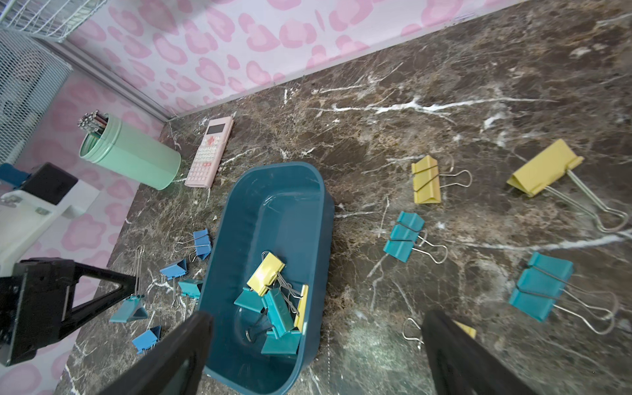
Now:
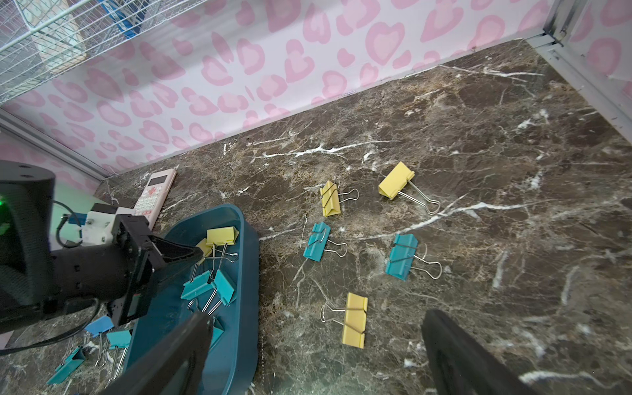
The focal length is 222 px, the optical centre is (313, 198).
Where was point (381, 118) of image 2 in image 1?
[521, 61]
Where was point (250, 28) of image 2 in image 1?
out of view
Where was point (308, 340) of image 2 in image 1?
[385, 354]
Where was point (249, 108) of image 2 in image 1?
[317, 41]
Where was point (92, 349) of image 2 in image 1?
[168, 289]
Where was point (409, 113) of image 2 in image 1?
[580, 52]
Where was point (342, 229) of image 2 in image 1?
[440, 225]
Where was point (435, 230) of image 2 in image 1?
[609, 258]
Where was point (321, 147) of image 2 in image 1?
[415, 102]
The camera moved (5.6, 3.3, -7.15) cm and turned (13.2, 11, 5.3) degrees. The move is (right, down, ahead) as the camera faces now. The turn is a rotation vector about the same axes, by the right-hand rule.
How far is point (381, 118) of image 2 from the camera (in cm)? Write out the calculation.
In image 1: (521, 61)
Lens distortion: small, but non-square pixels can throw off triangulation
Depth ≈ 41.4 cm
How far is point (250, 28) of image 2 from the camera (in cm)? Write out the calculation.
In image 1: out of view, so can't triangulate
Depth ≈ 42.0 cm
